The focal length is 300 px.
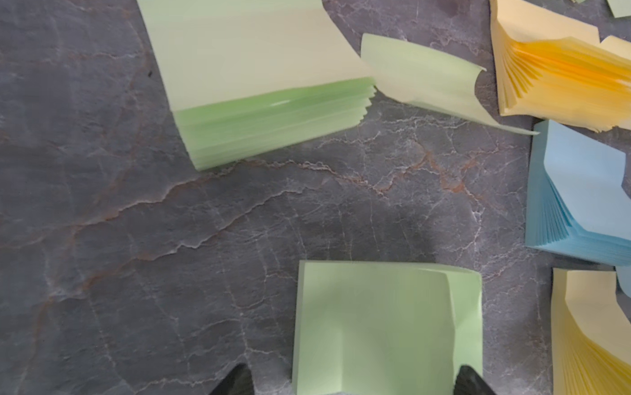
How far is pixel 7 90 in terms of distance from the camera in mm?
120

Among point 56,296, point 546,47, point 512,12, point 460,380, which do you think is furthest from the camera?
point 512,12

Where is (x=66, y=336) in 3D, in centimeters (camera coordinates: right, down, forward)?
(-8.6, 4.6, 11.4)

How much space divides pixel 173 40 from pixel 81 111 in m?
0.043

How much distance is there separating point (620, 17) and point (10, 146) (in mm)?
395

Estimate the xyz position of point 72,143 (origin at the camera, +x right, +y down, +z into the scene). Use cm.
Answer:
(-8.9, -1.8, 12.3)

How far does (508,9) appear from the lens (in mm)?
186

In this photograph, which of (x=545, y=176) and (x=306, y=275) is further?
(x=545, y=176)

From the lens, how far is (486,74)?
0.598 feet

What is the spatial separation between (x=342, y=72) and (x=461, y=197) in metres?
0.097

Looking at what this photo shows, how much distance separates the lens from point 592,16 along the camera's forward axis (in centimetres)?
21.9

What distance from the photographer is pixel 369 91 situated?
125mm

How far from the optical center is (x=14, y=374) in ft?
0.359

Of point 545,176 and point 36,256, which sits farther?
point 545,176

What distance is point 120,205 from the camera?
124mm

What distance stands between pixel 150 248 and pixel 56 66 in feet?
0.235

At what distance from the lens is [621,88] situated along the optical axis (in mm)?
173

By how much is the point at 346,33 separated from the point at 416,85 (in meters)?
0.044

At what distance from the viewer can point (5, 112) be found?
0.119 m

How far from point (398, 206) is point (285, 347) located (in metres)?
0.083

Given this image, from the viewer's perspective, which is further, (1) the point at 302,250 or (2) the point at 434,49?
(2) the point at 434,49

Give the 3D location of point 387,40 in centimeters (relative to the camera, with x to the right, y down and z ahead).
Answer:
(3.8, -7.7, 15.8)

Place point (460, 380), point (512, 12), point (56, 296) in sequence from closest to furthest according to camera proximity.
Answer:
point (460, 380), point (56, 296), point (512, 12)
